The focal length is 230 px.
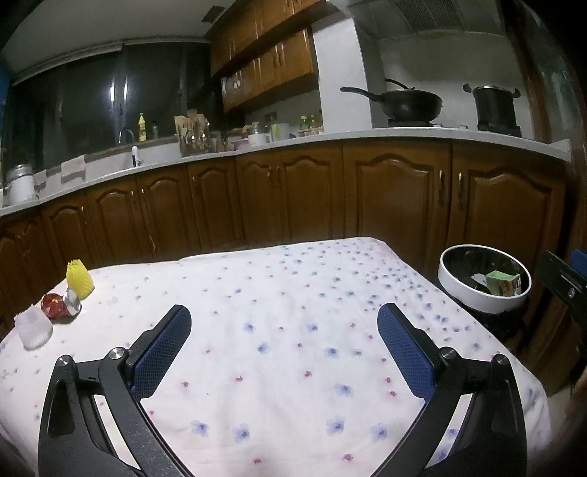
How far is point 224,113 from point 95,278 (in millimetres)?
2122

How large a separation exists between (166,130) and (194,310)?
199.9cm

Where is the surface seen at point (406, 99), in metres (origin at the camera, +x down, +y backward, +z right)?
(-0.589, -0.700, 0.515)

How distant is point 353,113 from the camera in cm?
104.8

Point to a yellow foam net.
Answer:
(80,278)

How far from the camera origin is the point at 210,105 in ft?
6.256

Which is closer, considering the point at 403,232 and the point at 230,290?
the point at 230,290

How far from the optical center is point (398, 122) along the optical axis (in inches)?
32.20

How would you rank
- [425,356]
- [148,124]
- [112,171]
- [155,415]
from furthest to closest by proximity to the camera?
1. [148,124]
2. [112,171]
3. [155,415]
4. [425,356]

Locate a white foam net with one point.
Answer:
(33, 328)

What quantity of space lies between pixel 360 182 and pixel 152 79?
2.120m

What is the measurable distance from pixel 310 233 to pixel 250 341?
94.7 cm

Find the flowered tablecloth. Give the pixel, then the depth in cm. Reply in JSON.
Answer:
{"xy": [293, 293], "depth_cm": 34.0}

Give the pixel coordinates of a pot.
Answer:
(495, 106)

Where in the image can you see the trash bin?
(484, 280)

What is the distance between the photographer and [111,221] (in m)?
1.076

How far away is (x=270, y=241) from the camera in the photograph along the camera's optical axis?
147.1 centimetres

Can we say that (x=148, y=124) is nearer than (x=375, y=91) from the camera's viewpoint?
No

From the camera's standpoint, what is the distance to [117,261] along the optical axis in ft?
3.732

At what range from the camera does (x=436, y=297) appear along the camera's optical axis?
0.269 metres

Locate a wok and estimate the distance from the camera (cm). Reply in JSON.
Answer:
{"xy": [407, 102], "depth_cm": 70.8}

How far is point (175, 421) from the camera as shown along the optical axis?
0.140 meters

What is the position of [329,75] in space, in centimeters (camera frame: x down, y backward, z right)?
(-97.9, -105.7, 27.7)
